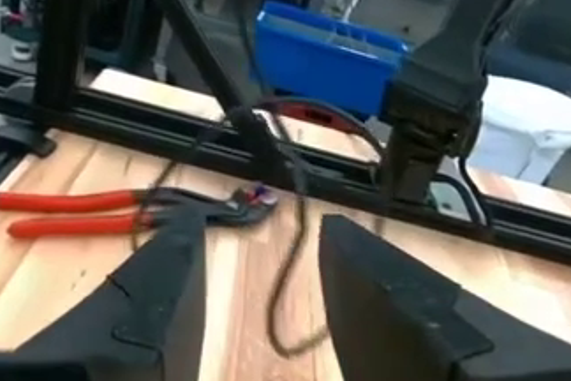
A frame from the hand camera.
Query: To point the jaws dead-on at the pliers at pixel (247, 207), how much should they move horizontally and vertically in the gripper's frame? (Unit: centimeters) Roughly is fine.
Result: right by 2, down by 18
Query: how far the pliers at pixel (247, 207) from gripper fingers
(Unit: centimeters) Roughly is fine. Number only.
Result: 40
